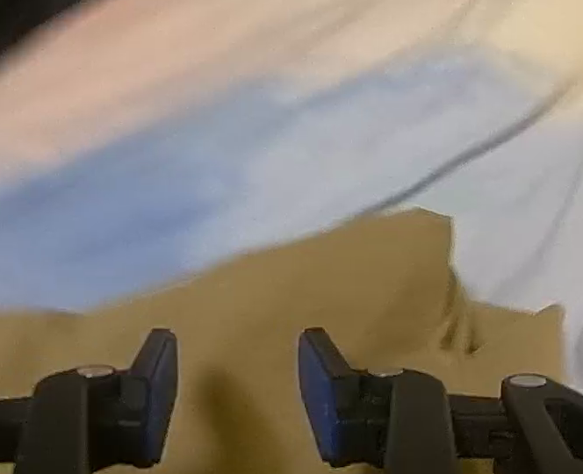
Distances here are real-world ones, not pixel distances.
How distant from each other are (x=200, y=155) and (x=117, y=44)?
0.208 meters

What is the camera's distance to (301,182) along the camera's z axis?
0.314 metres

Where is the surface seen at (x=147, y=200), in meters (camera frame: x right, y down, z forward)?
(-0.077, -0.019, 0.346)

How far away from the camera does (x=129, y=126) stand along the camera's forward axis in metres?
0.413

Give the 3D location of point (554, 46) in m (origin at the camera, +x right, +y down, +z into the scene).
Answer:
(0.142, -0.099, 0.321)

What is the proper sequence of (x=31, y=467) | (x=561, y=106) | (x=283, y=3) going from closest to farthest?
(x=31, y=467) < (x=561, y=106) < (x=283, y=3)

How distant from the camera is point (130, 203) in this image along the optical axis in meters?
0.349

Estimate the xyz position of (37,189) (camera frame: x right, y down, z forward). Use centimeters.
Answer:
(-16.1, -3.0, 39.5)

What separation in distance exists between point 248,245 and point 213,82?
0.546ft

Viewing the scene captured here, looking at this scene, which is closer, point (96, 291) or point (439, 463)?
point (439, 463)

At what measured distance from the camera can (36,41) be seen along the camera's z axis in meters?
0.555

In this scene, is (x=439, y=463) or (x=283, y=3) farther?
(x=283, y=3)

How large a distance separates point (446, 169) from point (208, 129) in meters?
0.154

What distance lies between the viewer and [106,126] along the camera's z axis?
1.384 ft

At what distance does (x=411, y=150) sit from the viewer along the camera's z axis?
30.1 centimetres

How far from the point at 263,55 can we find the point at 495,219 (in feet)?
0.739

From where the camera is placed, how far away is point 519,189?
0.859 ft

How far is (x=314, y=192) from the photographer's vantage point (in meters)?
0.305

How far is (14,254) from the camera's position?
354 millimetres

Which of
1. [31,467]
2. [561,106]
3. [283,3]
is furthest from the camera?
[283,3]

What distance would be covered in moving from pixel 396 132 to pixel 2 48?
402 millimetres

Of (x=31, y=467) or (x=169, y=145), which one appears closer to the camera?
(x=31, y=467)

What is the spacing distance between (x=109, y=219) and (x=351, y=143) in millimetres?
135
